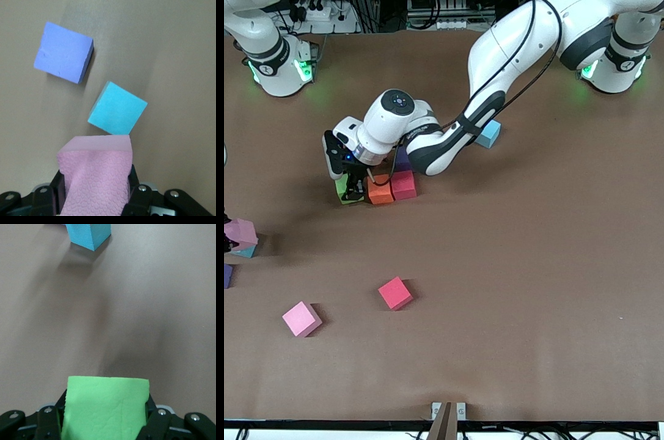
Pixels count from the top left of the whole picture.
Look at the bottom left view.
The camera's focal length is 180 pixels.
depth difference (point (138, 310) farther than the green block @ (106, 408)) (cm) ... 14.9
point (214, 249) camera distance (cm) ... 31.6
lens-to-point (94, 403) distance (cm) ... 12.0
the green block @ (106, 408) to point (6, 321) dist (cm) ... 23.4
nearer the camera, point (23, 368) or point (32, 300) ... point (23, 368)
range point (32, 300) to point (209, 346) (cm) ... 28.0
front-most of point (209, 346), point (6, 321) ... point (209, 346)
